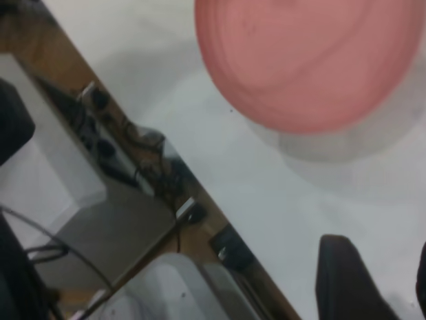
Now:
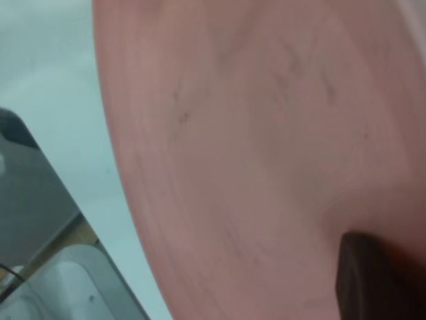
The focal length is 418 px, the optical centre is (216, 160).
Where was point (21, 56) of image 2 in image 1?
[164, 94]
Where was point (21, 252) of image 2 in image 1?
[107, 275]
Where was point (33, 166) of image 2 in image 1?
[126, 197]
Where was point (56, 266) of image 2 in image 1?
[154, 269]
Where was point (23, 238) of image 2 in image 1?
[110, 262]
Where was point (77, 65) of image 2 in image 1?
[203, 97]
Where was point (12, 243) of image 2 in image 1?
[102, 265]
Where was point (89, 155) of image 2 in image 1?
[212, 155]
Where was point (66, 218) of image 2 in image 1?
[145, 247]
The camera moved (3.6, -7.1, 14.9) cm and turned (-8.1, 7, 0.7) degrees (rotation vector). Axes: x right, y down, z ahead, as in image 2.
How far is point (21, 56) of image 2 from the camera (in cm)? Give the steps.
Same point in image 1: (164, 94)
Lens distortion: small
With the camera's turn undone = (164, 94) rotated by (8.1, -7, -0.7) degrees = (107, 30)
Parallax in x = 107 - 21 = 86 px
Pixels from centre = 107 - 216 = -109 px
Depth = (focal length * move right - pixels from centre * move ahead) / parallax = (418 * 3.6 - (-109) * 14.9) / 86 = (1504.8 - (-1624.1)) / 86 = 3128.9 / 86 = 36.4 cm
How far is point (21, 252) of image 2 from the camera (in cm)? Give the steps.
Same point in image 1: (107, 275)
Lens distortion: small
With the camera's turn undone = (107, 275) rotated by (8.1, -7, -0.7) degrees = (55, 218)
Parallax in x = 55 - 21 = 34 px
Pixels from centre = 55 - 216 = -161 px
Depth = (focal length * move right - pixels from centre * move ahead) / parallax = (418 * 3.6 - (-161) * 14.9) / 34 = (1504.8 - (-2398.9)) / 34 = 3903.7 / 34 = 114.8 cm
